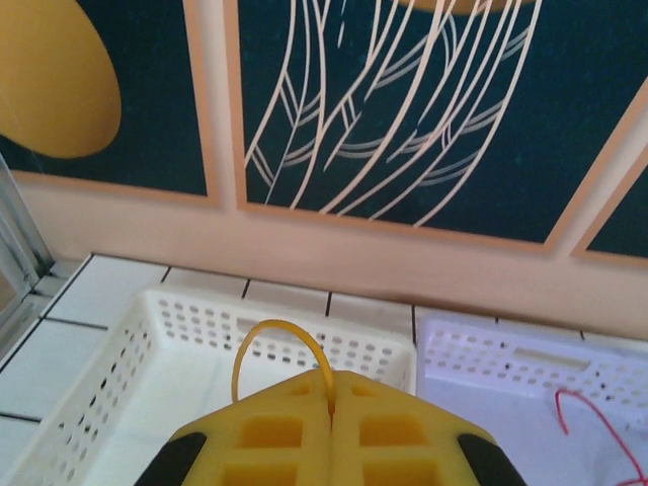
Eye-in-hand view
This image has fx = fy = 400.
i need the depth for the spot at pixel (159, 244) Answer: approximately 47.1 centimetres
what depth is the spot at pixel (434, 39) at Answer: approximately 29.3 centimetres
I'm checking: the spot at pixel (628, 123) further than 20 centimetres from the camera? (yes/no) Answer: yes
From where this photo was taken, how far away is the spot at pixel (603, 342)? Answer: approximately 45.9 centimetres
